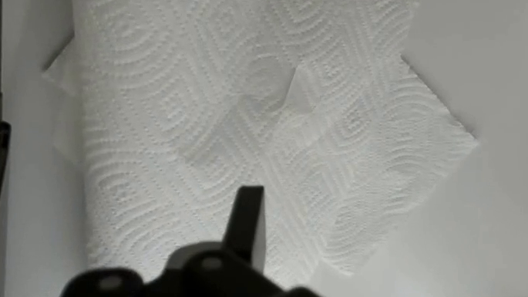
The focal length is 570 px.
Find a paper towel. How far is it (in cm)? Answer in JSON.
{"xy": [248, 54], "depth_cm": 35.1}
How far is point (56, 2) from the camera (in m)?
0.304
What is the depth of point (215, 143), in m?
0.371
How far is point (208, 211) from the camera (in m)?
0.392
